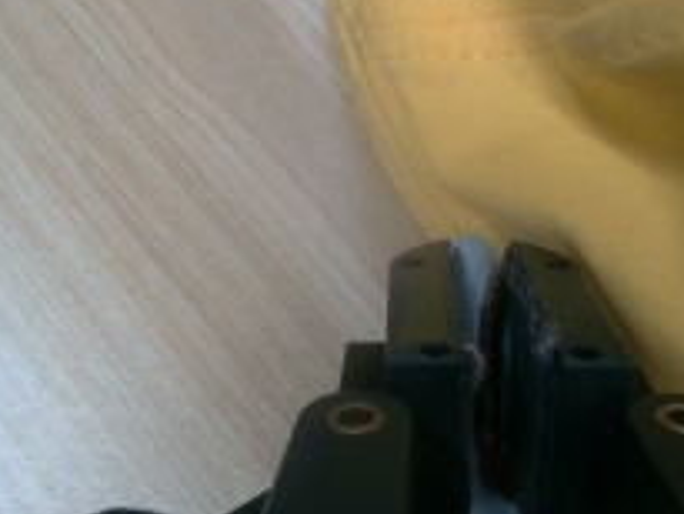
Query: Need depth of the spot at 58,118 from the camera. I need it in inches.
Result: 5.5
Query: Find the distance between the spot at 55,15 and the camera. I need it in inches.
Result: 5.9
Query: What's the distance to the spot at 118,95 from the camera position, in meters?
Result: 0.143
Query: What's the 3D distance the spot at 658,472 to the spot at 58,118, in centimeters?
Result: 12.2
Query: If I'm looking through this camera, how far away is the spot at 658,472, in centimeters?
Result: 6.2
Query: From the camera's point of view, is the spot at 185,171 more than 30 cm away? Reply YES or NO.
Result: NO.
